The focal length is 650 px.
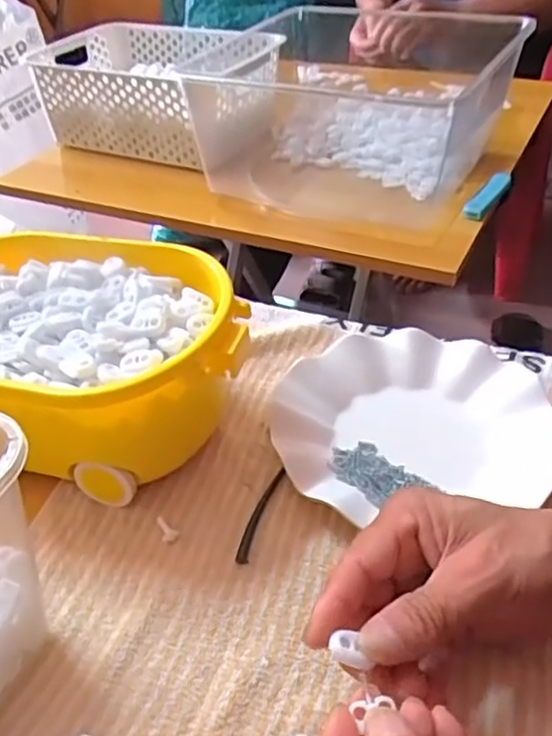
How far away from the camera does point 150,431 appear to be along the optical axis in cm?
38.0

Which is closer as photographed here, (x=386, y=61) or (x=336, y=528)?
(x=336, y=528)

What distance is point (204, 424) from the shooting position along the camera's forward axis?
421 millimetres

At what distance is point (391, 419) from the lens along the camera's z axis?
462 mm

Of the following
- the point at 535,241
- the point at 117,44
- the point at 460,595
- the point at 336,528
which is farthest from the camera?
the point at 535,241

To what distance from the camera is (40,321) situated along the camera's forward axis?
1.383 ft

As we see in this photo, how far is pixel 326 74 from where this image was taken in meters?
1.067

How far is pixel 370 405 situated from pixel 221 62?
65.5 centimetres

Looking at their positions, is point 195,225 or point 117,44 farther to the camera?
point 117,44

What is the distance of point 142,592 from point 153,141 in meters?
0.627

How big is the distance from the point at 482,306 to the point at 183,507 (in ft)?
3.841

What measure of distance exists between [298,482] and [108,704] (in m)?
0.160

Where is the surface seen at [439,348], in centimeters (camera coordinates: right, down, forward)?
(12.4, -1.5, 49.9)

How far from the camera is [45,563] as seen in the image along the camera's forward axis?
37.7 centimetres

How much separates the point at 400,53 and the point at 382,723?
48.11 inches

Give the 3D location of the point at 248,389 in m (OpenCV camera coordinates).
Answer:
(-0.021, 0.017, 0.495)

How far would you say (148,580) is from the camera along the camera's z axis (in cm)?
36.6

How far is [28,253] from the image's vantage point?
0.479 meters

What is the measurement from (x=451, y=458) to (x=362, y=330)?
162mm

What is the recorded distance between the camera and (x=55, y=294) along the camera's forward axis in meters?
0.435

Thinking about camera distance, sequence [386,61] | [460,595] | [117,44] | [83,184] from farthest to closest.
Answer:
[386,61] > [117,44] > [83,184] > [460,595]

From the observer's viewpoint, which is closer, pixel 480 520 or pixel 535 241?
pixel 480 520

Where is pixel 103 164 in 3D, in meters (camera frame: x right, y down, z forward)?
(-0.231, -0.270, 0.866)
